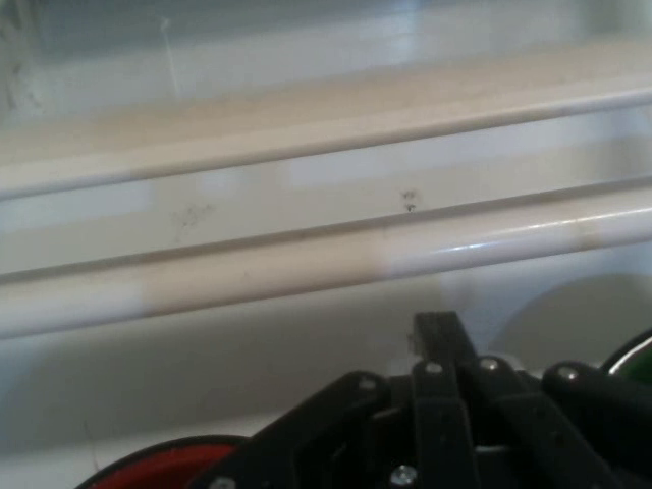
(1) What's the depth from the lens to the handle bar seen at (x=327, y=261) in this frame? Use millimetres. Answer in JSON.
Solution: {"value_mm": 191}
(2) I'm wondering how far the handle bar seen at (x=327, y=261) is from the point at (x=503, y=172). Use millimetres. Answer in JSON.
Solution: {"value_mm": 173}
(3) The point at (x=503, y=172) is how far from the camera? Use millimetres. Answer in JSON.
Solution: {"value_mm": 330}
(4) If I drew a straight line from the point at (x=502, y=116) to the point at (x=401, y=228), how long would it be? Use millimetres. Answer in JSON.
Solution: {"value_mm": 46}
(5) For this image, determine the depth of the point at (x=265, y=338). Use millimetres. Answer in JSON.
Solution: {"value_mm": 297}
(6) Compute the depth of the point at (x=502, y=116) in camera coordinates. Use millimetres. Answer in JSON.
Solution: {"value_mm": 173}
